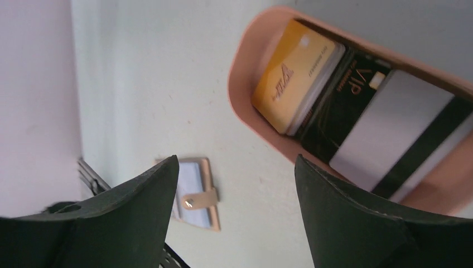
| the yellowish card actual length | 8.4 cm. |
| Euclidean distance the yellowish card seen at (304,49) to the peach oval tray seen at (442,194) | 14.0 cm. |
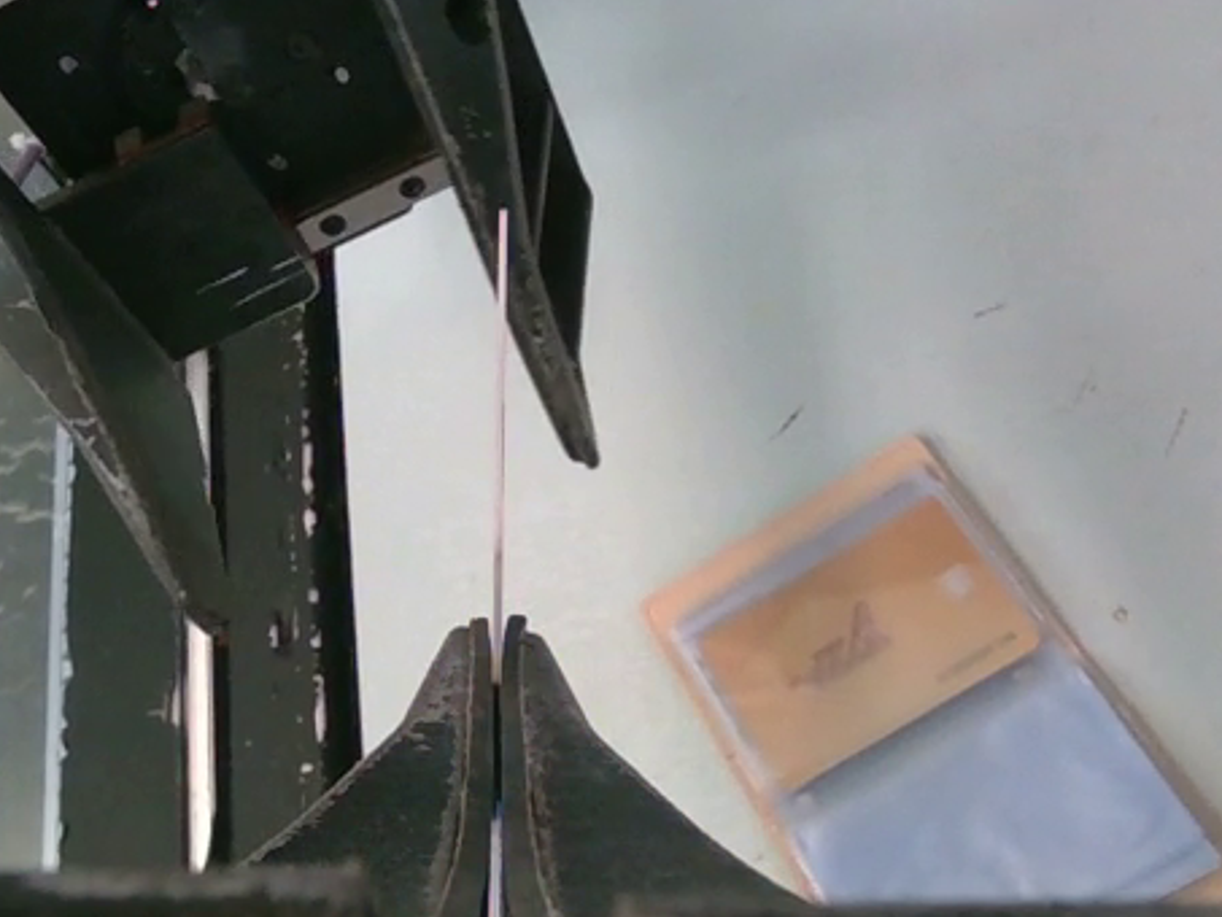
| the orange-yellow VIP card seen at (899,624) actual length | 8.8 cm. |
